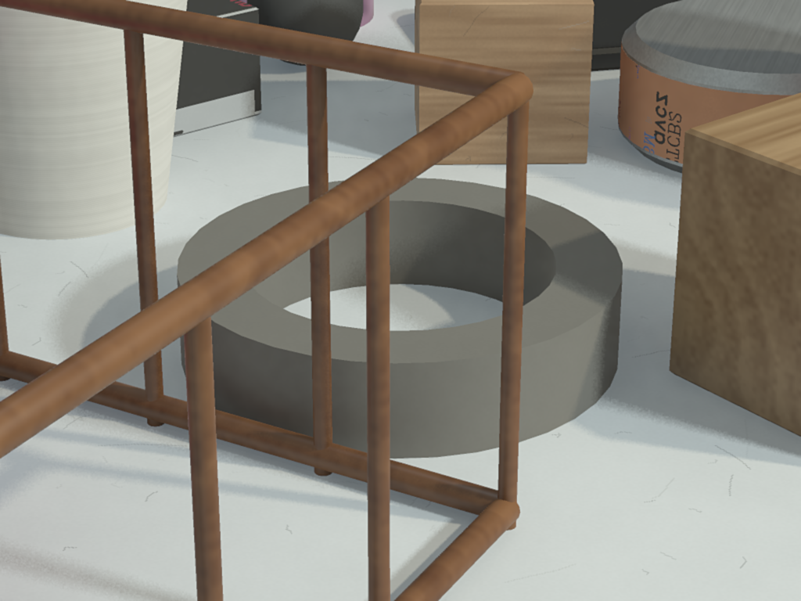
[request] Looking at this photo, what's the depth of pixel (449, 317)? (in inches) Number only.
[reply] 20.3
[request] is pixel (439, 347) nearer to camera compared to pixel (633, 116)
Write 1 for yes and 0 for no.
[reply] 1
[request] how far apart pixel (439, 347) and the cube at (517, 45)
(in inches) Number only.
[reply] 6.8
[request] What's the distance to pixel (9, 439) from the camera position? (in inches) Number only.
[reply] 10.3
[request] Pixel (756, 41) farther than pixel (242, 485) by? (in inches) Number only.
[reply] 6.5
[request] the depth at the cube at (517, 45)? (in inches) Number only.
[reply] 23.4
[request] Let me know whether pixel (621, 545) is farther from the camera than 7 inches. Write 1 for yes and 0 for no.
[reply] 1
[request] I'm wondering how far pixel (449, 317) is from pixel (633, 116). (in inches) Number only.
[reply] 5.0
